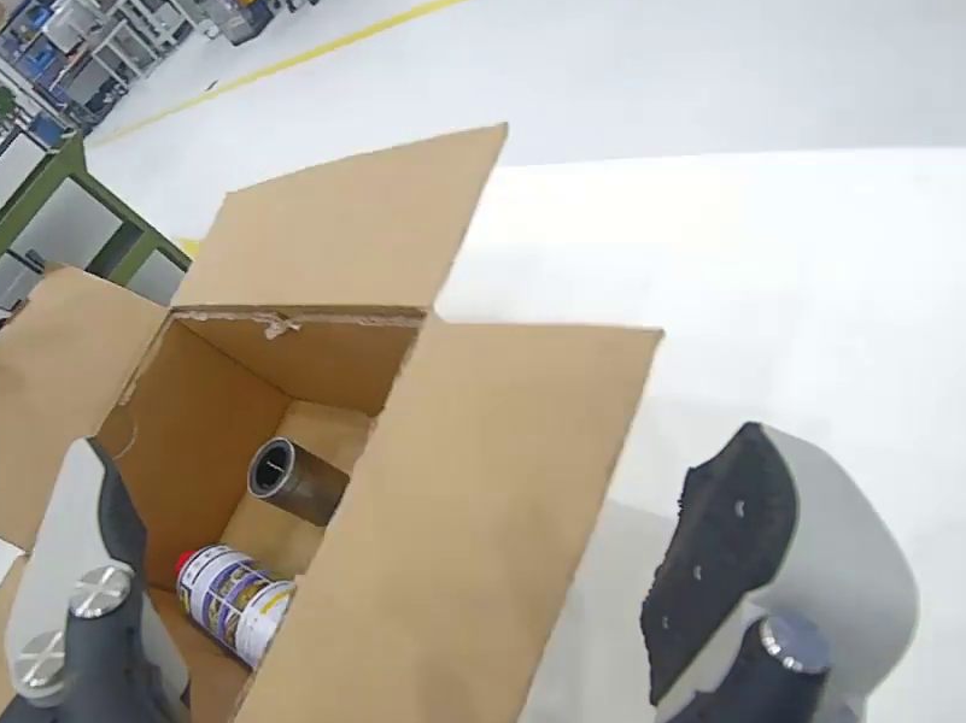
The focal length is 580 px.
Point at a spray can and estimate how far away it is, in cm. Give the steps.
Pixel: (235, 605)
Opposite edges: (207, 632), (251, 558)
Span in pixels = √((251 - 207)² + (632 - 558)²) = 86 px
Actual span ≈ 6.1 cm
Depth = focal length · actual span / span in pixels = 580 · 6.1 / 86 = 41.1 cm
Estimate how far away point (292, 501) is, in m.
0.44
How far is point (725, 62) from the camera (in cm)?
139.3
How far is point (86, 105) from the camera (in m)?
4.99
